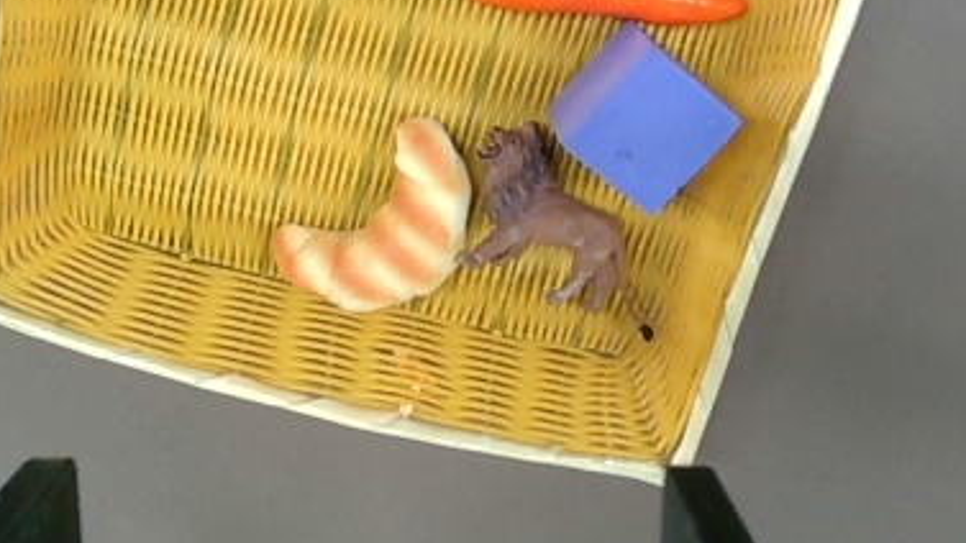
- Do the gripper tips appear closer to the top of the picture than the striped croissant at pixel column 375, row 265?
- no
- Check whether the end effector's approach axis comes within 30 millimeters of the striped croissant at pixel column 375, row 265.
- no
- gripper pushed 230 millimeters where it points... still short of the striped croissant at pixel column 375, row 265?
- yes
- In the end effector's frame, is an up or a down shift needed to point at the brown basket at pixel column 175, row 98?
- up
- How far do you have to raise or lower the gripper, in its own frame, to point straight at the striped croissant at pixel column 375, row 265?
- down by 50 millimeters
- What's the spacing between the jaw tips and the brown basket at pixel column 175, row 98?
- about 390 millimeters
